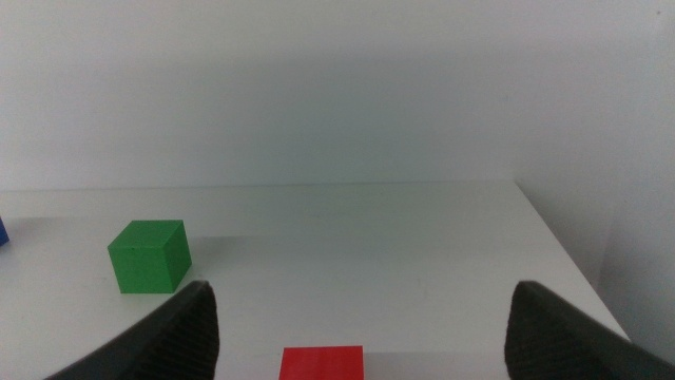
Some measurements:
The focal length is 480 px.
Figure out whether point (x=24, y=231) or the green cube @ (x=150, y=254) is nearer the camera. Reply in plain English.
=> It looks like the green cube @ (x=150, y=254) is nearer.
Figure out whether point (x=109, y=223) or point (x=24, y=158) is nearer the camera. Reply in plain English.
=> It looks like point (x=109, y=223) is nearer.
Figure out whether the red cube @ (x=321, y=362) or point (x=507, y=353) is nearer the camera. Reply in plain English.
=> It looks like point (x=507, y=353) is nearer.
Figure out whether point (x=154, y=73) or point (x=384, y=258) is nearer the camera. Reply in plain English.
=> It looks like point (x=384, y=258) is nearer.
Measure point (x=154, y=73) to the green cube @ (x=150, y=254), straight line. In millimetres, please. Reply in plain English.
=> That's roughly 260 mm.
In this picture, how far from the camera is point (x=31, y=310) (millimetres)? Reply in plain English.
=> The camera is 409 mm from point (x=31, y=310).
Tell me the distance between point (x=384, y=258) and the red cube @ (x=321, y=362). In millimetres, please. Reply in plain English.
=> Looks like 200 mm.
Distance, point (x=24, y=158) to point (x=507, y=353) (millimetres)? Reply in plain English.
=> I get 708 mm.
